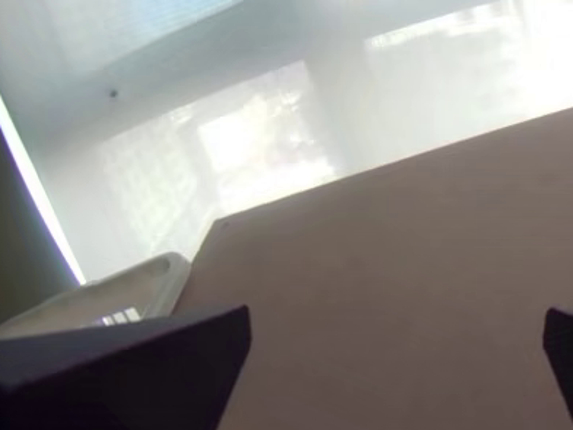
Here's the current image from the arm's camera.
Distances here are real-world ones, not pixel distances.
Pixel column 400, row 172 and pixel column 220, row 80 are 13.3 inches apart.
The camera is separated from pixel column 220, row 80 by 26.5 inches.
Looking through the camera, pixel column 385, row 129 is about 27.1 inches away.
